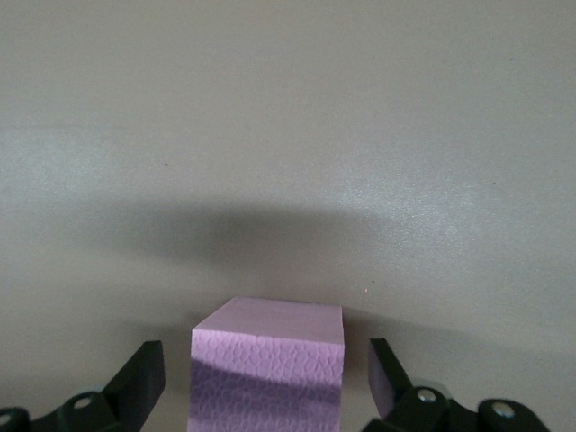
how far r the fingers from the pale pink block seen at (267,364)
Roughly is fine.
Roughly 0.03 meters
